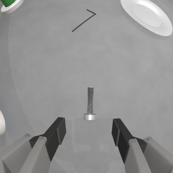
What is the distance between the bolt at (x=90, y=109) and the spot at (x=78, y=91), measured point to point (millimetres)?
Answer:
They're about 36 mm apart.
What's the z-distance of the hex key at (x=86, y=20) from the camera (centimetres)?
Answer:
Roughly 18 cm from the viewpoint.
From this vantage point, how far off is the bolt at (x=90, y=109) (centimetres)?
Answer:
The depth is 15 cm.
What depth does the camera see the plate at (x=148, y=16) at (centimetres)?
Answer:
It's about 19 cm away.
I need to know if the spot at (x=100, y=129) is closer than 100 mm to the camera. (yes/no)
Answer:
No.
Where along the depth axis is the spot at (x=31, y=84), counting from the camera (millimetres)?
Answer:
I'd estimate 164 mm.
